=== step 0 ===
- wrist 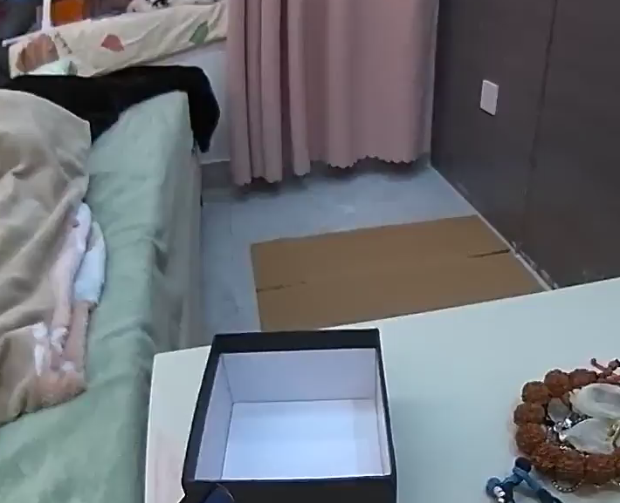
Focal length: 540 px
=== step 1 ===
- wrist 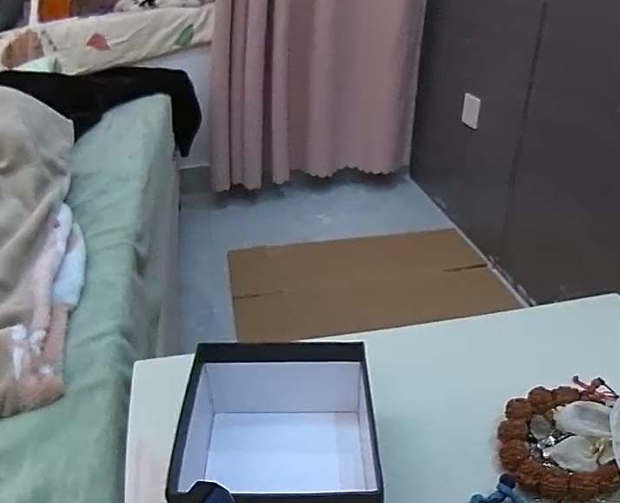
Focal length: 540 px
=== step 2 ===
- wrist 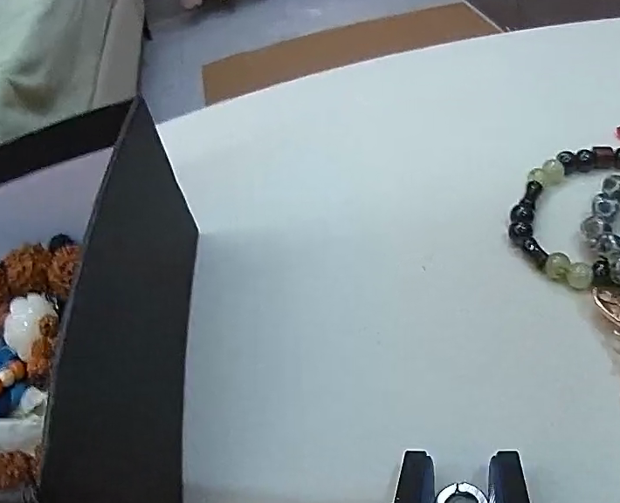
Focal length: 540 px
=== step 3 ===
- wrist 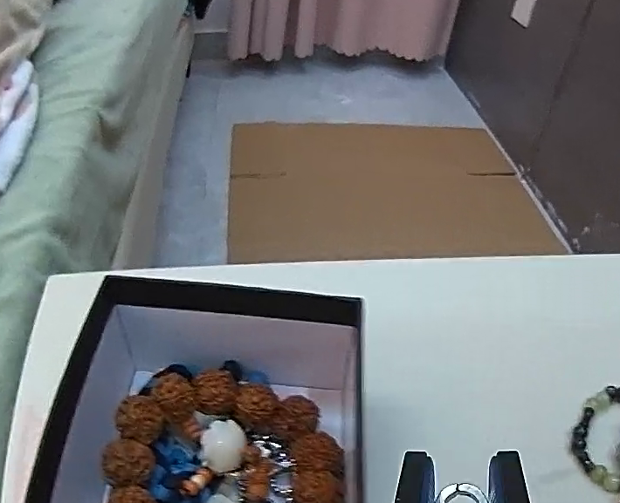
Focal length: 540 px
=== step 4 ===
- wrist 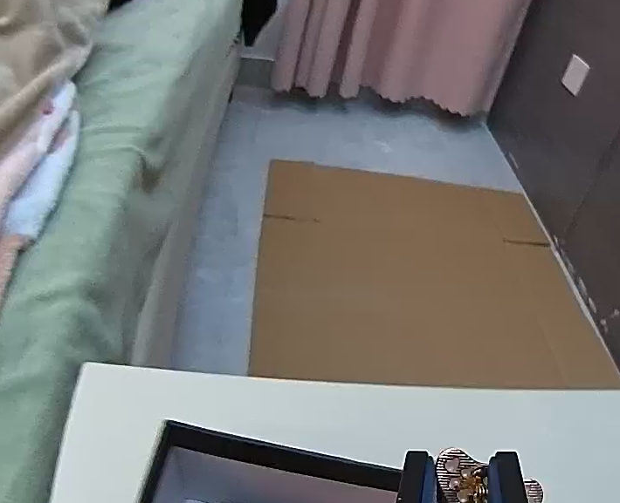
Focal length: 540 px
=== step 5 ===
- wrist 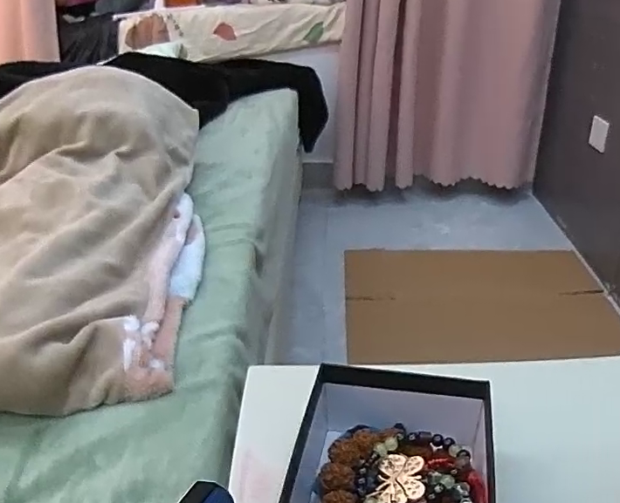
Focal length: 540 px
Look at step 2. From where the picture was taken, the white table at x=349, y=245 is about 0.6 feet away.
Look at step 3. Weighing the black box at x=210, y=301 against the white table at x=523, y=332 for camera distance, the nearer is the black box.
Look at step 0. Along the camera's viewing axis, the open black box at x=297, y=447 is 1.0 feet out.
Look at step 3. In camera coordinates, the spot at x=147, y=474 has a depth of 0.6 feet.
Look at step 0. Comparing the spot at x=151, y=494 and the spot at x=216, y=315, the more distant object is the spot at x=216, y=315.
